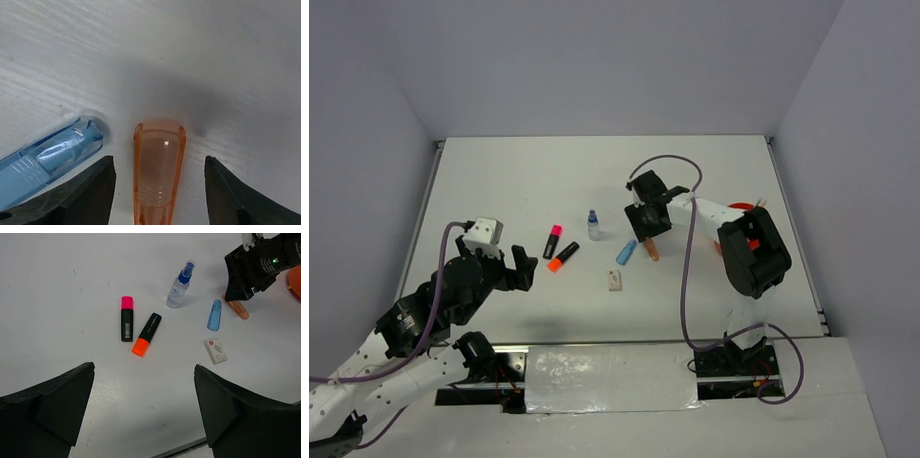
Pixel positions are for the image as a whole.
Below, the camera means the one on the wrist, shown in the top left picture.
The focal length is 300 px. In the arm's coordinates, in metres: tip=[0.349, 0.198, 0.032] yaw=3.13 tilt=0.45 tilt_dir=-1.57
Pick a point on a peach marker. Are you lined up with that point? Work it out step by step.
Peach marker: at (158, 184)
Spot straight below the gripper: (159, 157)
Gap right in the picture: about -0.001 m
Gap up in the picture: about -0.018 m
Picture right, in the arm's axes = (cos(yaw), sin(yaw)) = (cos(3.13), sin(3.13)) = (-1.000, 0.012)
Picture up, in the arm's axes = (-sin(yaw), cos(yaw)) = (-0.012, -1.000)
Move = gap right * picture right + gap up * picture up = -0.001 * (-1.000, 0.012) + (-0.018) * (-0.012, -1.000) = (0.001, 0.018) m
New position = tip + move = (0.349, 0.198) + (0.001, 0.018) = (0.350, 0.216) m
Length of the move = sqrt(0.001^2 + 0.018^2) = 0.018 m
Lined up (within 0.02 m)? 0.018 < 0.02, so yes
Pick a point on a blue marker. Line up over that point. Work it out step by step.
Blue marker: at (39, 163)
Spot straight below the gripper: (159, 157)
Gap right in the picture: about -0.064 m
Gap up in the picture: about -0.004 m
Picture right, in the arm's axes = (cos(yaw), sin(yaw)) = (cos(3.13), sin(3.13)) = (-1.000, 0.012)
Picture up, in the arm's axes = (-sin(yaw), cos(yaw)) = (-0.012, -1.000)
Move = gap right * picture right + gap up * picture up = -0.064 * (-1.000, 0.012) + (-0.004) * (-0.012, -1.000) = (0.064, 0.003) m
New position = tip + move = (0.349, 0.198) + (0.064, 0.003) = (0.413, 0.201) m
Length of the move = sqrt(0.064^2 + 0.003^2) = 0.064 m
Lined up before moving (within 0.02 m)? 0.064 >= 0.02, so no
